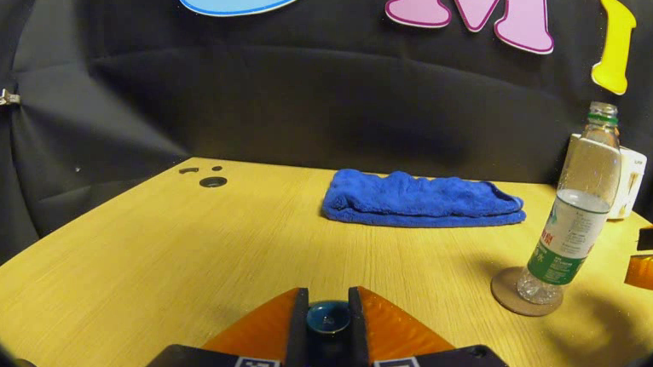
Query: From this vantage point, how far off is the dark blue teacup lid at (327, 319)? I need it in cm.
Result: approximately 11.9 centimeters
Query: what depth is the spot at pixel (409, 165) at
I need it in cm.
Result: approximately 56.5 centimeters
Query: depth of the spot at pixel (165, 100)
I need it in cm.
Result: approximately 52.7 centimeters
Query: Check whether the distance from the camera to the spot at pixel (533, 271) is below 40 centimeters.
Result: yep
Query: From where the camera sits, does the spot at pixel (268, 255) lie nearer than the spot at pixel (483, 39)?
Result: yep
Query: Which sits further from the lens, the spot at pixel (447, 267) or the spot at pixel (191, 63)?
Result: the spot at pixel (191, 63)
